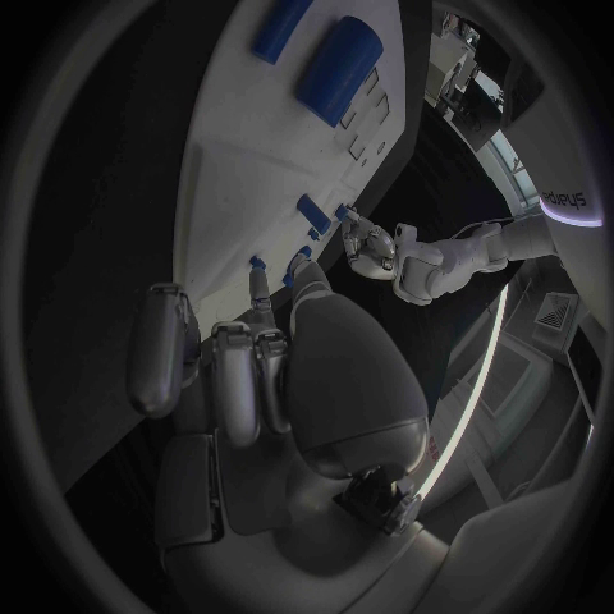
the spot at (260,242) vs the spot at (276,200) nearer = the spot at (276,200)
nearer to lens (the spot at (395,164) / the spot at (269,230)) = the spot at (269,230)
the spot at (188,274) depth = 10.5 centimetres
depth at the spot at (430,374) = 77.2 centimetres
the spot at (285,195) depth value = 14.0 centimetres
